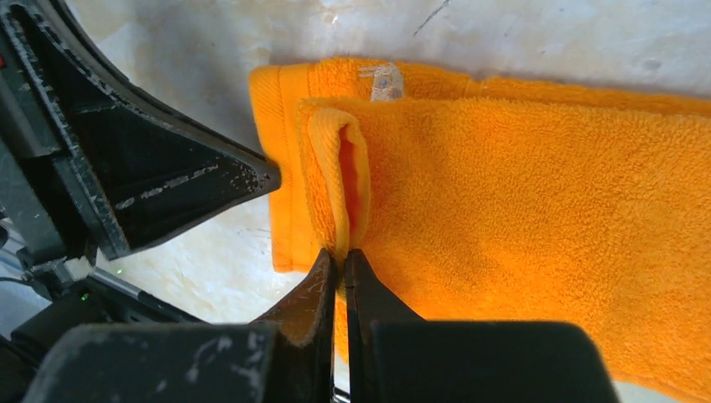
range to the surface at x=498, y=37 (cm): 13.6
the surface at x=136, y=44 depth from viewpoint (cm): 19.6
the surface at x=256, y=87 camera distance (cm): 16.7
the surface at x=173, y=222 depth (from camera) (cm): 16.0
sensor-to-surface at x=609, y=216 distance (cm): 14.2
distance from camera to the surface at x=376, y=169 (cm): 15.6
